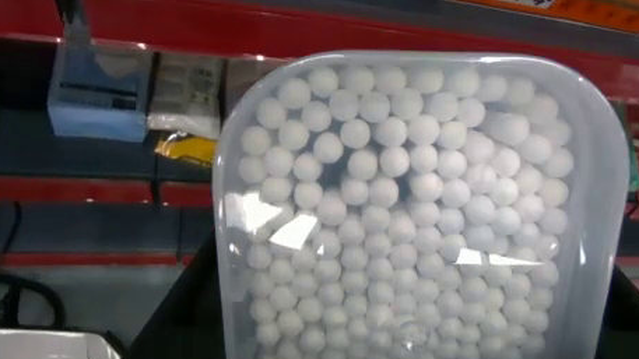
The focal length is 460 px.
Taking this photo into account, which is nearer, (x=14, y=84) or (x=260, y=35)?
(x=260, y=35)

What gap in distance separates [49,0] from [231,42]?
0.111m

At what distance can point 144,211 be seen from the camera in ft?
3.526

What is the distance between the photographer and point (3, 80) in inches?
27.39

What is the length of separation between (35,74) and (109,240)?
1.491 ft

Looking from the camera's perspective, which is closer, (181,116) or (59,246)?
(181,116)

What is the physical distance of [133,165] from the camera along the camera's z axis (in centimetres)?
69.6

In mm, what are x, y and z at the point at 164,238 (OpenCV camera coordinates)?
(-350, 136, 1066)

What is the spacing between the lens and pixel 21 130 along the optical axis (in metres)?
0.683

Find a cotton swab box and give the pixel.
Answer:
(411, 207)

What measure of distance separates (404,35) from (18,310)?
1099 mm

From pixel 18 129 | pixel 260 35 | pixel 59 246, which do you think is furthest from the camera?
pixel 59 246

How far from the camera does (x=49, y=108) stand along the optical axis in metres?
0.653

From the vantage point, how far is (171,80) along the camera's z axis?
2.301 feet

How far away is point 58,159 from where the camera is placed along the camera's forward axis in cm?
68.2

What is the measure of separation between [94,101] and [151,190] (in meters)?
0.144

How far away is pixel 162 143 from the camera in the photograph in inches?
27.68

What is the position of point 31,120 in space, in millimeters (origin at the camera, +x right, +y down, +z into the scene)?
(-406, -82, 688)
